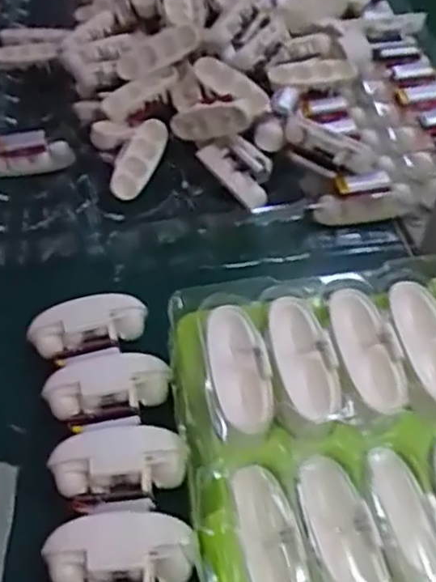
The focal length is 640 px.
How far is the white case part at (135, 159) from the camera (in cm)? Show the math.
Edge pixels: (160, 120), (115, 197)
Real size ~ 6.2 cm
Apparent size = sqrt((160 - 115)**2 + (197 - 120)**2) = 89 px
Depth = focal length * real size / apparent size = 640 * 6.2 / 89 = 44.6 cm
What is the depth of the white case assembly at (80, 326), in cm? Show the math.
Edge pixels: (27, 338), (147, 308)
Real size ~ 7.0 cm
Apparent size = sqrt((147 - 27)**2 + (338 - 308)**2) = 124 px
Depth = focal length * real size / apparent size = 640 * 7.0 / 124 = 36.1 cm
